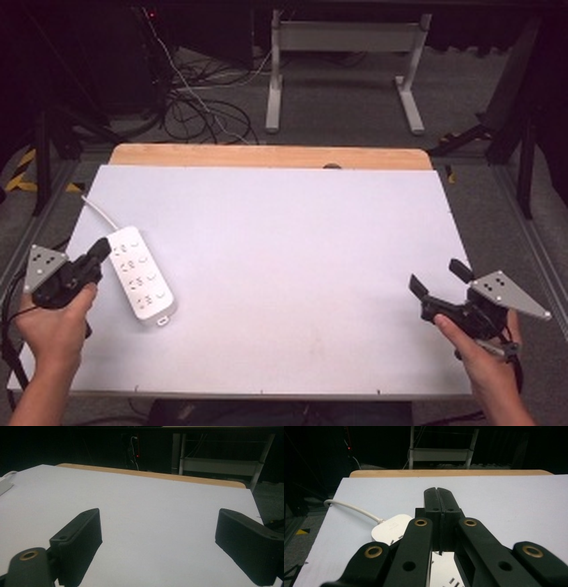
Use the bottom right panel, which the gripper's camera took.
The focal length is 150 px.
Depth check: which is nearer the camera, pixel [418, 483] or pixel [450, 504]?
Pixel [450, 504].
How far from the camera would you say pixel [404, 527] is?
21.7 centimeters.
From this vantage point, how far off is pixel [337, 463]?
144.1 centimeters.
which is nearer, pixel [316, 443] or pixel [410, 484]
Pixel [410, 484].
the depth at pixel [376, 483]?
38.3 centimeters.
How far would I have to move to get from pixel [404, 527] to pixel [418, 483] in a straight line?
21.0 centimeters.
